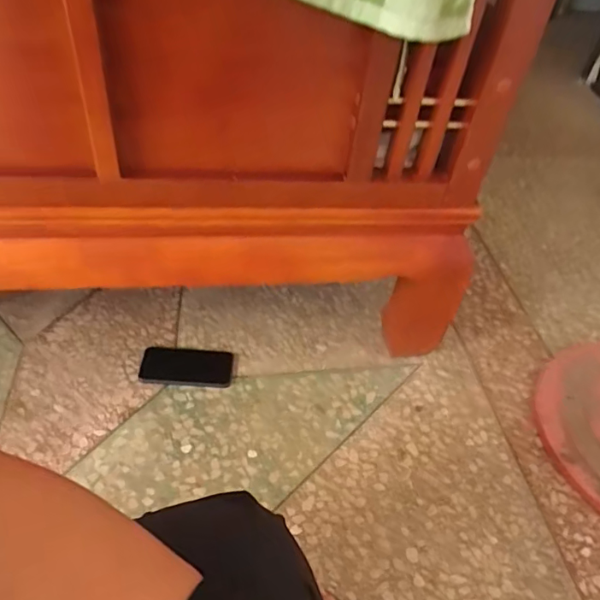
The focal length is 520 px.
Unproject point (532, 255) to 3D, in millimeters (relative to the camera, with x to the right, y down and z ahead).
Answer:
(570, -110, 1273)

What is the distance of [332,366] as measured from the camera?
3.206 ft

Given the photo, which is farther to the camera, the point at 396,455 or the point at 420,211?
the point at 396,455

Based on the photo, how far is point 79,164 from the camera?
675 millimetres

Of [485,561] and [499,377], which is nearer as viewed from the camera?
[485,561]

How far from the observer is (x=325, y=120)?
2.201 ft

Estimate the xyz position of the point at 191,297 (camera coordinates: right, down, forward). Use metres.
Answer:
(-0.222, -0.004, 1.063)

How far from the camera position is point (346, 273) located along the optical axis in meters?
0.80

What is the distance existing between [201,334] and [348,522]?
0.43m

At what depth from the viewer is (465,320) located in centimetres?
109.2

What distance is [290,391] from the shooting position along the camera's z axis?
3.044 feet

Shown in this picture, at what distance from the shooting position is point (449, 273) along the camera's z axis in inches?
32.17

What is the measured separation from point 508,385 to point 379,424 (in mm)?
283

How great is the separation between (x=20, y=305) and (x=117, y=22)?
0.64 metres

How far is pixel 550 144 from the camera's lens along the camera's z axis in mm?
1713

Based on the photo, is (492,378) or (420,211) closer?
(420,211)

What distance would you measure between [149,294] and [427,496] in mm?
646

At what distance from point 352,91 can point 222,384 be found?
0.54m

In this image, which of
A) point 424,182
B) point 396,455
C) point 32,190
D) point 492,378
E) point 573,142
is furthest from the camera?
point 573,142

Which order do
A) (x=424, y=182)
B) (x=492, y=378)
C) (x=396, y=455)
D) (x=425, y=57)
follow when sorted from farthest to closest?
(x=492, y=378) → (x=396, y=455) → (x=424, y=182) → (x=425, y=57)

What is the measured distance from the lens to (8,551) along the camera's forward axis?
0.24 m

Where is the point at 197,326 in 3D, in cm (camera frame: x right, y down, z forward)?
(-20.6, 5.2, 103.6)

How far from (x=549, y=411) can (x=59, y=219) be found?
84.3 cm
